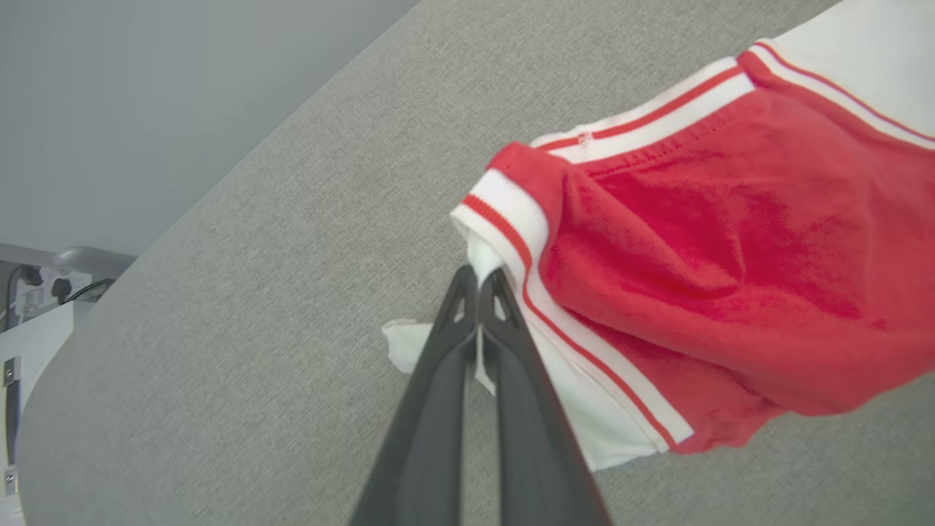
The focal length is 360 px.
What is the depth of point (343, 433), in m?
0.199
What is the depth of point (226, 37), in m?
0.369
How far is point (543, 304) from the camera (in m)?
0.161
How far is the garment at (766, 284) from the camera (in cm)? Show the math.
Actual span ~ 17.2 cm
Edges: (680, 83), (821, 414)
Apparent span = sqrt((821 - 680)**2 + (414 - 83)**2) = 360 px
Distance = focal length * actual span / apparent span = 360 * 17.2 / 360 = 17.2 cm
